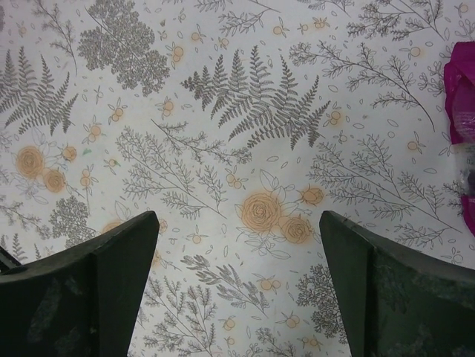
Input: Would the gripper have to move left or right to meet the magenta packet near (459, 71)?
[1] right
[2] left
Output: 1
Input: If the hand keeps moving straight where it points, how far until the fingertips are level with the magenta packet near (459, 71)?
[1] 14 cm
[2] 29 cm
Output: 1
